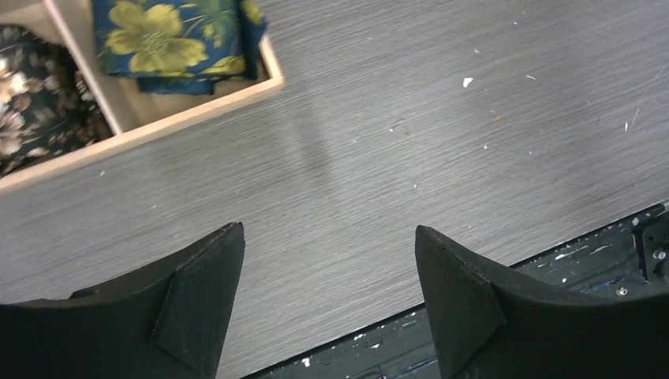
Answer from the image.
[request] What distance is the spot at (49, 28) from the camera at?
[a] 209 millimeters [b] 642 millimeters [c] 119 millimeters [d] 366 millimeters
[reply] [a] 209 millimeters
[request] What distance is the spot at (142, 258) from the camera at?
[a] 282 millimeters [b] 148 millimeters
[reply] [a] 282 millimeters
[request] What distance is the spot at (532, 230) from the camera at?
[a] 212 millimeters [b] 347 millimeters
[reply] [b] 347 millimeters
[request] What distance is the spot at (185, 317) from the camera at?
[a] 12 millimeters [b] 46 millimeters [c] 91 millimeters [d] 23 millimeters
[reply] [c] 91 millimeters
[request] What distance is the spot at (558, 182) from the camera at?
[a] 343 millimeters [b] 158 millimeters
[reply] [a] 343 millimeters
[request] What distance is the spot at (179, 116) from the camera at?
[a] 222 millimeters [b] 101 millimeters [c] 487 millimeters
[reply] [a] 222 millimeters
